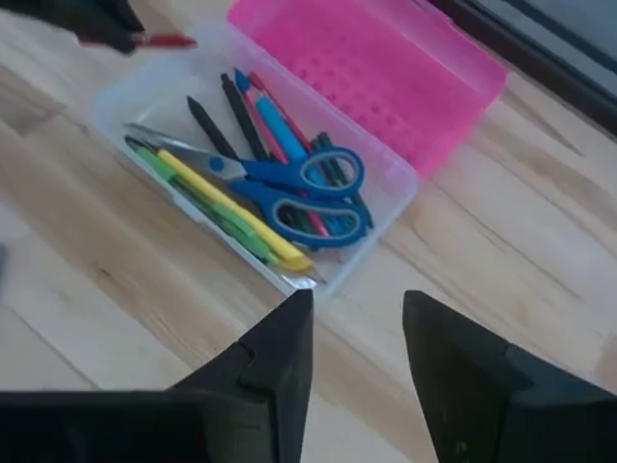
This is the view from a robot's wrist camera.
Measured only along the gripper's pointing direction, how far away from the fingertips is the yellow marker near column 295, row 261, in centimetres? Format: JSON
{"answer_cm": 17.2}
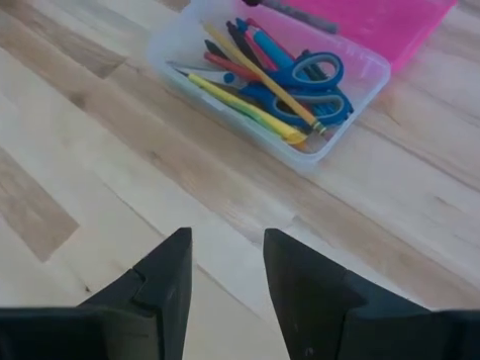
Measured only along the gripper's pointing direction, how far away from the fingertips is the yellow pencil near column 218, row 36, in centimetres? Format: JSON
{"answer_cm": 28.2}
